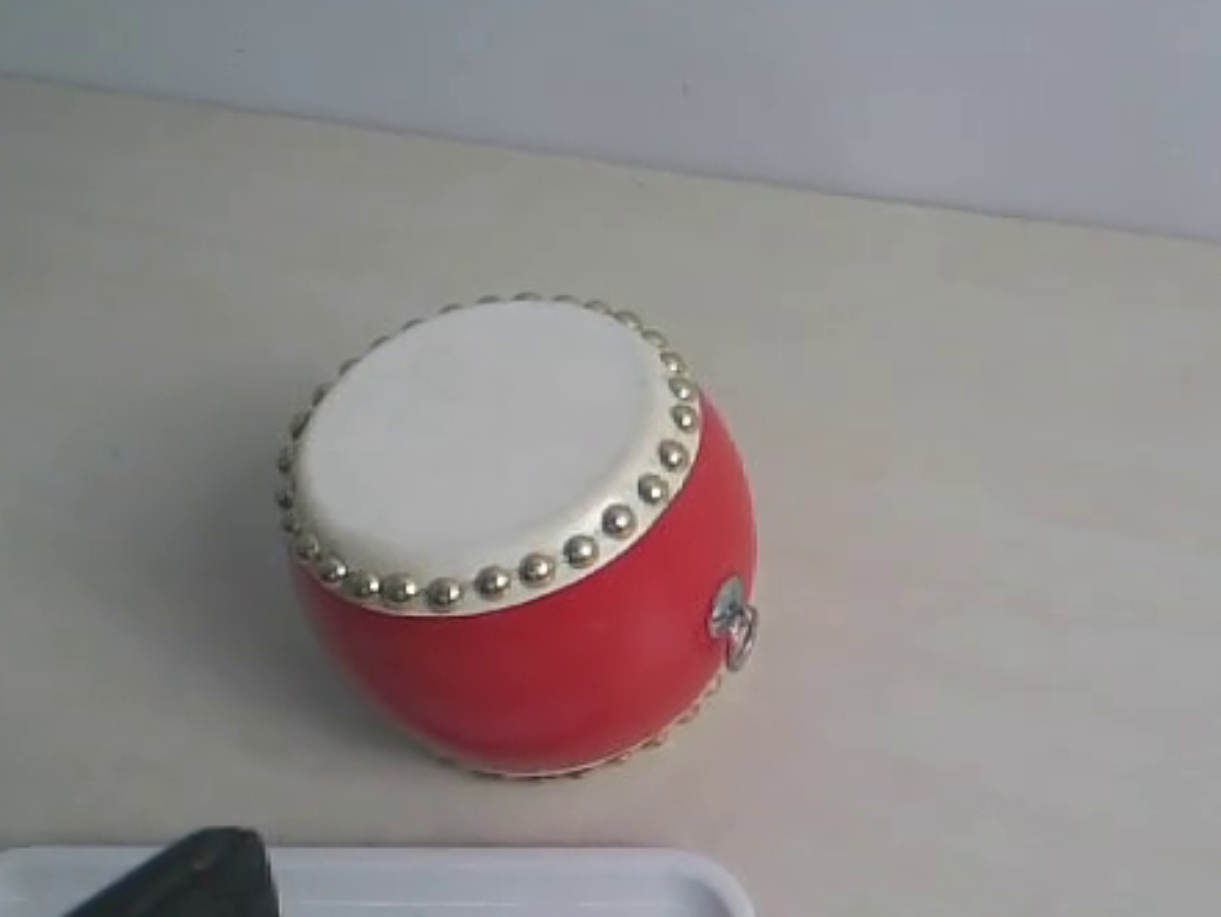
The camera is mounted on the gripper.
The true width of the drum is 5.2 in.
